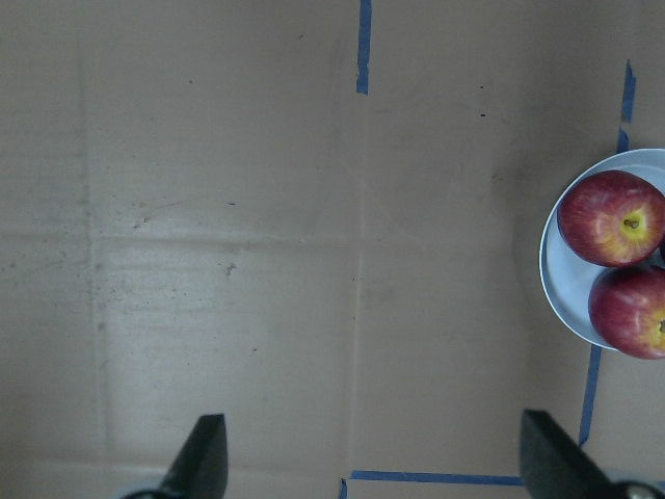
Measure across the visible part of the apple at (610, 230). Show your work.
Physical size ≈ 7.7 cm
Opposite edges: (610, 171), (610, 266)
Size in the image = 266 - 171 = 95 px
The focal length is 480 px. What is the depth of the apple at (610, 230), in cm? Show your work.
Depth = focal length × physical size / size in the image = 480 × 7.7 / 95 = 38.9 cm
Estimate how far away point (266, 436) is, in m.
0.481
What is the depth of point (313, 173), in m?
0.438
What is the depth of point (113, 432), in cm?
48.1
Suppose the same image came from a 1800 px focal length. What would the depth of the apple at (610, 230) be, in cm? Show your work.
Depth = focal length × physical size / size in the image = 1800 × 7.7 / 95 = 145.9 cm
